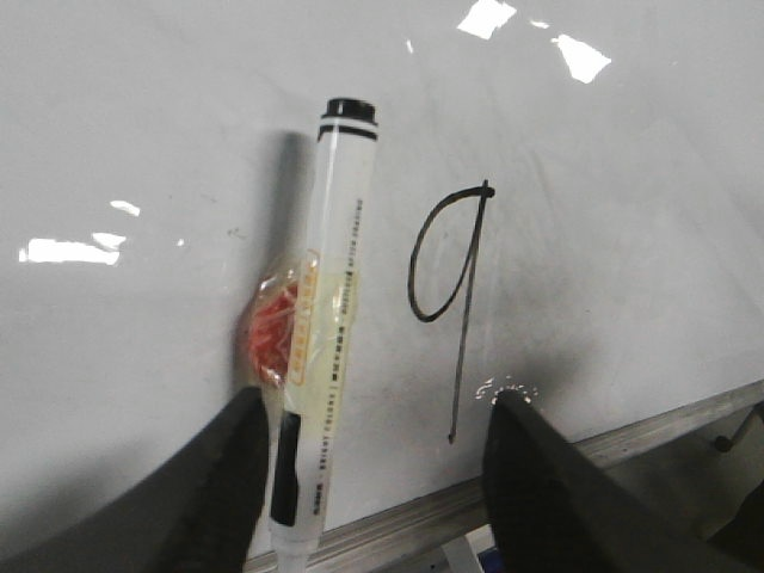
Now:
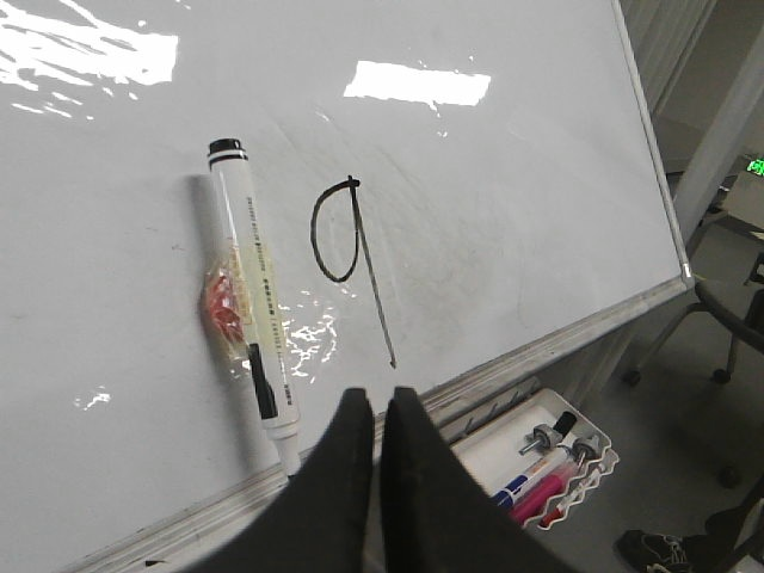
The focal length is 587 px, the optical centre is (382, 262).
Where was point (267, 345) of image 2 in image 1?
[313, 423]
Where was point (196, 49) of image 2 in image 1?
out of view
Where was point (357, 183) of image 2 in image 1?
[491, 193]
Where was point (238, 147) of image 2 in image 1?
[370, 119]
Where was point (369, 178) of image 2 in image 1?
[507, 189]
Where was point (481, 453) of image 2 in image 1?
hidden
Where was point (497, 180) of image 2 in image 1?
[644, 227]
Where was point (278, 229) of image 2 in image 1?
[376, 235]
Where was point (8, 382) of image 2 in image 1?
out of view
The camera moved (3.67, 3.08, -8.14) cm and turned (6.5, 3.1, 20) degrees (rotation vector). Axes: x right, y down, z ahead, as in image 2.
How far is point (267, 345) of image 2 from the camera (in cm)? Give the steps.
In image 1: (313, 423)
Lens distortion: small
Without the rotation = (313, 423) rotated by (-6.5, -3.1, -20) degrees = (352, 517)
Parallax in y = 517 − 345 = 172 px
Pixels from centre = 517 − 262 = 255 px
Depth = (focal length × move down − pixels from centre × move ahead) ÷ parallax = (587 × 3.08 − 255 × (-8.14)) ÷ 172 = (1807.96 − (-2075.7)) ÷ 172 = 3883.66 ÷ 172 = 22.6 cm
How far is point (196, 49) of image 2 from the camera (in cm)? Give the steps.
In image 1: out of view, so can't triangulate
Depth ≈ 25.7 cm
